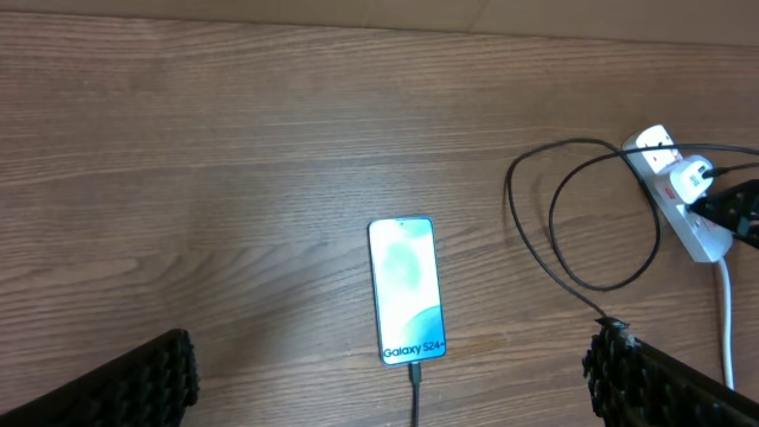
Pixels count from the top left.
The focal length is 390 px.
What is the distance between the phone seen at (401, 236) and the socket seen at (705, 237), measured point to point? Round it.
44 centimetres

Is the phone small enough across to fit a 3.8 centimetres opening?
No

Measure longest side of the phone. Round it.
16 centimetres

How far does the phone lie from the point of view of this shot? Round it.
44 centimetres

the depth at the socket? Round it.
53 centimetres

